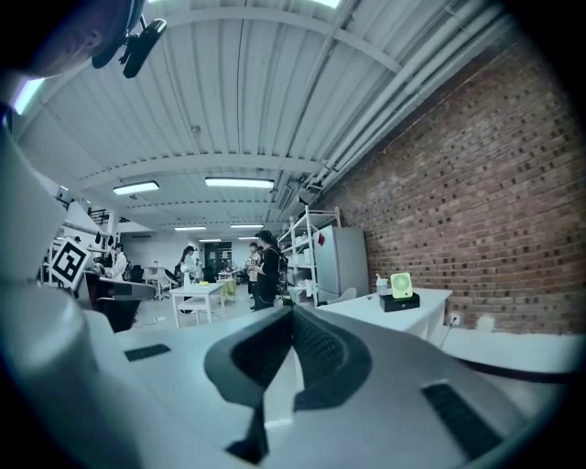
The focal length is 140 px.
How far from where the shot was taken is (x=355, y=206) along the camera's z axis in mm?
2081

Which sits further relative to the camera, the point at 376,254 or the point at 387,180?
the point at 376,254

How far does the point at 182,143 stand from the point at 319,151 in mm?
2272

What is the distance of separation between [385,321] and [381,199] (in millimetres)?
1509

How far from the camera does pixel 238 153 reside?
2052 mm

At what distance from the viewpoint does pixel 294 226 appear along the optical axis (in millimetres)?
3028

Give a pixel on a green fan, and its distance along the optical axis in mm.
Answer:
(402, 286), 769 mm

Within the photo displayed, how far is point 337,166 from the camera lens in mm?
2031

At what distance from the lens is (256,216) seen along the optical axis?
4784 mm

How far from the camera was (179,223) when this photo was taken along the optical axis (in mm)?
4148

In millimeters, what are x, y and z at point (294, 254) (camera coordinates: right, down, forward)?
(11, 382, 2987)

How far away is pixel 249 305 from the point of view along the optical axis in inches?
133.48

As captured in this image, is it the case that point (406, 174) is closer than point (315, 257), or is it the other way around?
point (406, 174)

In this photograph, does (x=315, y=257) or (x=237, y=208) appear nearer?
(x=315, y=257)

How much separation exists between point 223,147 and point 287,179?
150.8 centimetres

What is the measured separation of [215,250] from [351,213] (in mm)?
4559

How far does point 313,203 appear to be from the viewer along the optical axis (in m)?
3.50

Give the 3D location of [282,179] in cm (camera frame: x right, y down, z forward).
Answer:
(-25.7, -129.8, 298.2)
